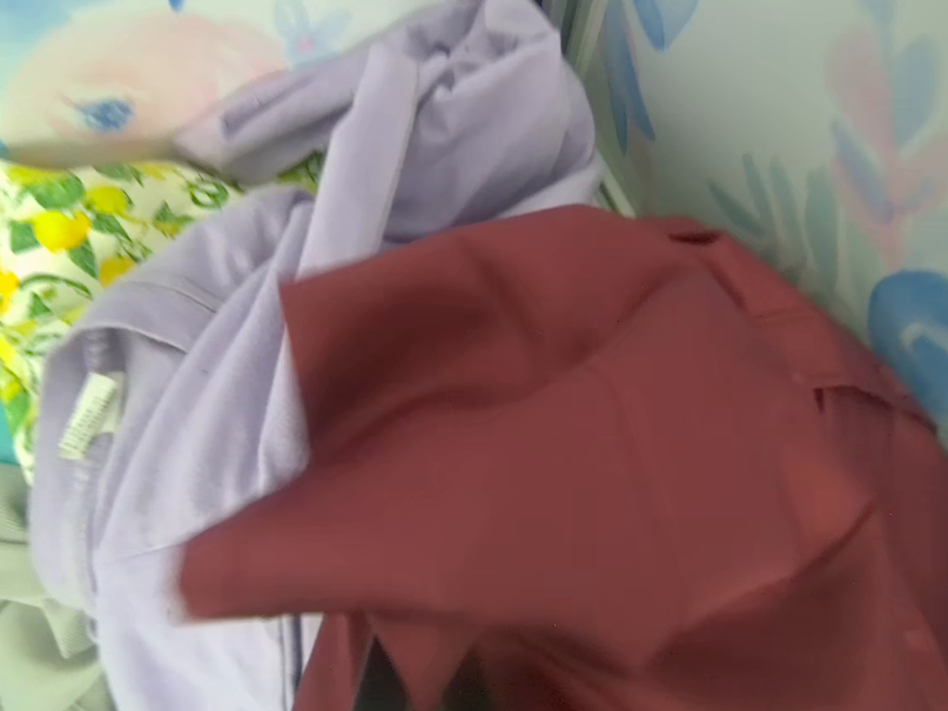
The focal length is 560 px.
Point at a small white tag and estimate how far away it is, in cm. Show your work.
Position in the image: (97, 397)
Opposite edges: (77, 459), (111, 374)
Apparent size = √((111 - 77)² + (459 - 374)²) = 92 px
Actual size ≈ 3.1 cm
Depth = focal length · actual size / apparent size = 560 · 3.1 / 92 = 18.9 cm
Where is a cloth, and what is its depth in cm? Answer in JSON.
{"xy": [450, 114], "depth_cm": 24.5}
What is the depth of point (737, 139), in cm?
26.7
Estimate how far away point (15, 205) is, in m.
0.262
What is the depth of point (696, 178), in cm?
31.2
